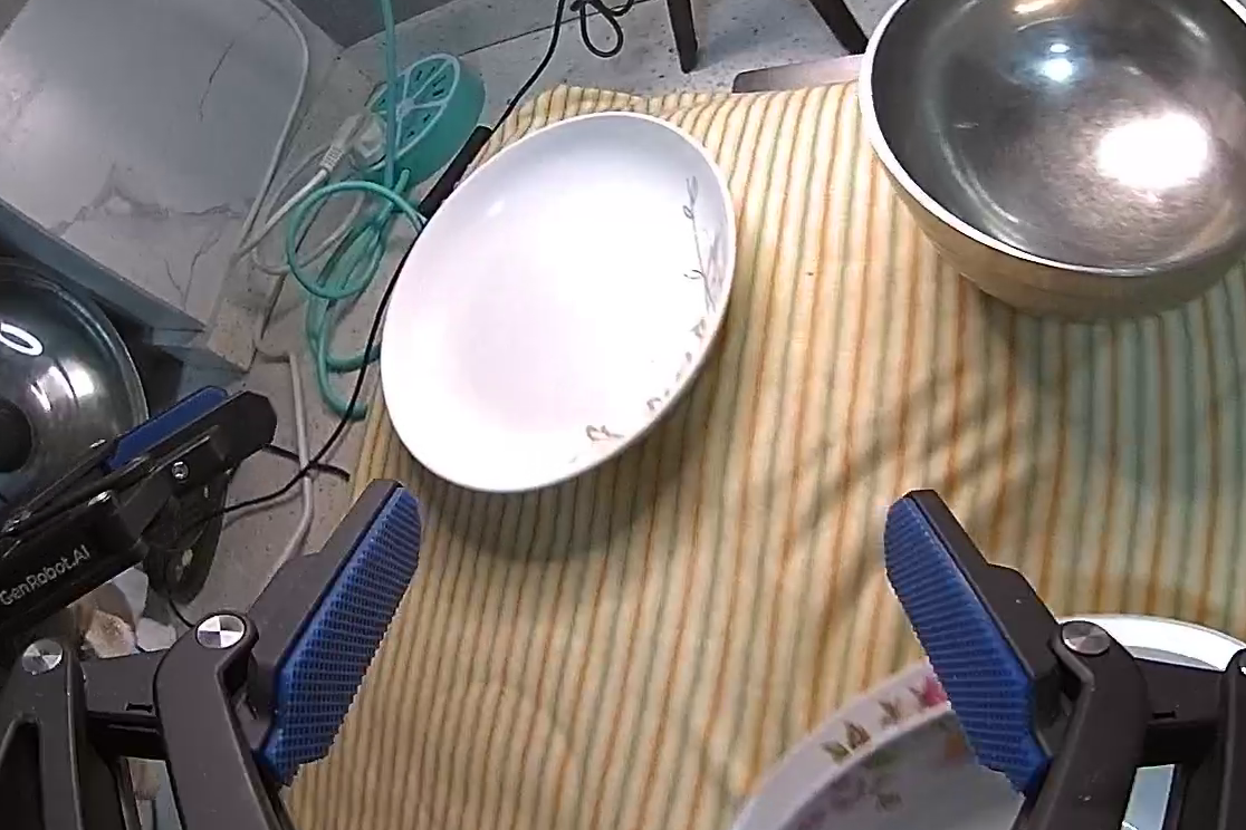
Operator: I'd like to know the width of the white plate at column 559, row 301. Report lengths in millimetres. Format: JSON
Robot: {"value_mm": 174}
Operator: How far is the striped cloth at column 609, row 648 located from the metal bowl at column 1080, row 115 in millimetres? Format: JSON
Robot: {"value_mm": 255}
